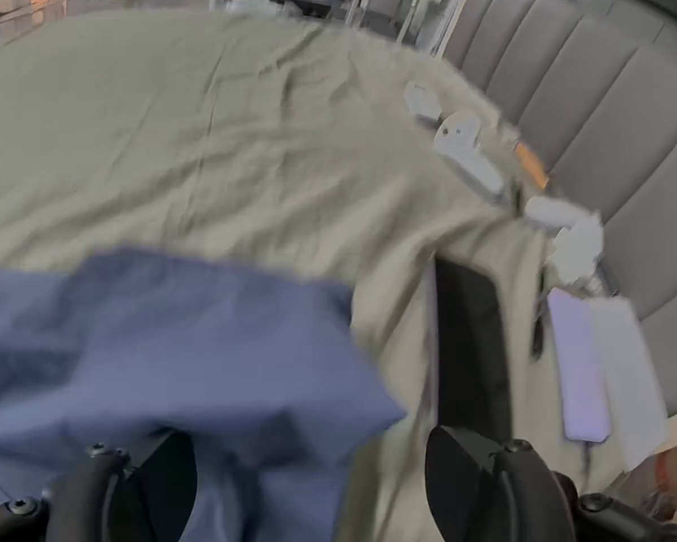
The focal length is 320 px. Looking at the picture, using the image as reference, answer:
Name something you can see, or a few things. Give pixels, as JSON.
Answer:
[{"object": "shirt", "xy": [99, 355]}]

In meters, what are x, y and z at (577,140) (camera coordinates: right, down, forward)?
(0.440, -0.243, 0.453)

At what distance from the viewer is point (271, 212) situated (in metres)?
0.25

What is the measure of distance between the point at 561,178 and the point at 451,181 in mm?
305

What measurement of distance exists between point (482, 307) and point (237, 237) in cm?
21.0

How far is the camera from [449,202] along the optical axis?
34.9 cm

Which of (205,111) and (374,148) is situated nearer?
(205,111)

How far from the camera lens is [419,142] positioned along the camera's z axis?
0.42 m

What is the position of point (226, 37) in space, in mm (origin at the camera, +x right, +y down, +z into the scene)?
(-210, -470, 504)

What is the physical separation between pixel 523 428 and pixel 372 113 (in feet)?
1.38

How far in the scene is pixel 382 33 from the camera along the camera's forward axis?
3531 mm

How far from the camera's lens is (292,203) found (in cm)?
26.5

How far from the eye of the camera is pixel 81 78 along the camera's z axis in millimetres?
302

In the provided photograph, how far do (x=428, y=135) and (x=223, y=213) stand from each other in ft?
1.13

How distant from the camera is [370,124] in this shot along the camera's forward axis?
1.320 ft

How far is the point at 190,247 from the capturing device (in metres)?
0.21

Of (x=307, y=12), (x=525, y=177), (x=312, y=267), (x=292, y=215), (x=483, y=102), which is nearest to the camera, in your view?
(x=312, y=267)

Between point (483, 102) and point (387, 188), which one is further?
point (483, 102)
